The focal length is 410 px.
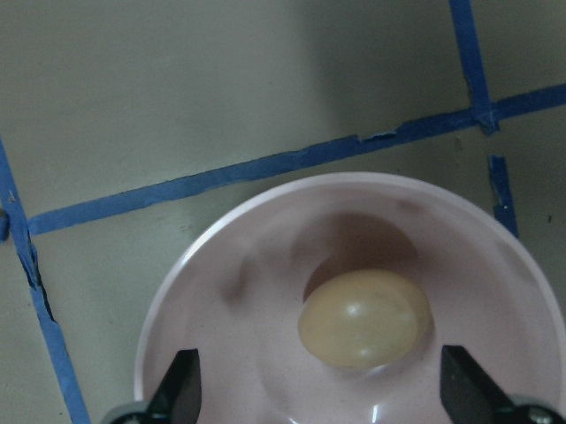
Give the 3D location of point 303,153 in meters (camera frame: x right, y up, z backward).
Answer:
(0.008, 0.028, -0.196)

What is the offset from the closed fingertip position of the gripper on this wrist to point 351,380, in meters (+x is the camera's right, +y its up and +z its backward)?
(0.019, -0.024, -0.038)

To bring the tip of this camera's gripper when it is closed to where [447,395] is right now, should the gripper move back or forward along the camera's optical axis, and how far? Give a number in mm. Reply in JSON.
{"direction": "back", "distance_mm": 19}

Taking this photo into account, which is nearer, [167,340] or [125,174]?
[167,340]

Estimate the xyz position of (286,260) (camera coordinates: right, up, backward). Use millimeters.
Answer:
(0, -23, -189)

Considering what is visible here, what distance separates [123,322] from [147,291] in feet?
0.067

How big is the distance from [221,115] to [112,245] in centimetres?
8.3

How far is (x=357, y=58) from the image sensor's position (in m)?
0.191

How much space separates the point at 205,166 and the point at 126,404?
125 mm

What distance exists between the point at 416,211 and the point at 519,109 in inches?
3.20

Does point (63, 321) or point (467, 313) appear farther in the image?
point (63, 321)

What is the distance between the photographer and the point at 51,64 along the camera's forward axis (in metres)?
0.190

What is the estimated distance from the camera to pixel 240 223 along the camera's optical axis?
0.528 ft

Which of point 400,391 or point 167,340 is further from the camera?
point 400,391

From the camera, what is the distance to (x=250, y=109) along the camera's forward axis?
0.193 m

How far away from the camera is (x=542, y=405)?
0.348 feet

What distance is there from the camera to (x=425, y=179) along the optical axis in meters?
0.197

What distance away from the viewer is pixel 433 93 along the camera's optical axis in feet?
0.632

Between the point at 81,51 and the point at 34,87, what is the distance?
2.8 cm

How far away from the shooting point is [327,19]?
189mm

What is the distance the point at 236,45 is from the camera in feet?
0.624

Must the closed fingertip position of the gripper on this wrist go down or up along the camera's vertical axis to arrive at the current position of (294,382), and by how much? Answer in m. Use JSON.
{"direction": "down", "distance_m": 0.025}

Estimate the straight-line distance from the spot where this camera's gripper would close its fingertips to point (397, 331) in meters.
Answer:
0.035

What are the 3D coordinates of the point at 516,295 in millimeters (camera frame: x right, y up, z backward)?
(86, -32, -153)

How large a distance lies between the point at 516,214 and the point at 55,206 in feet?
0.736
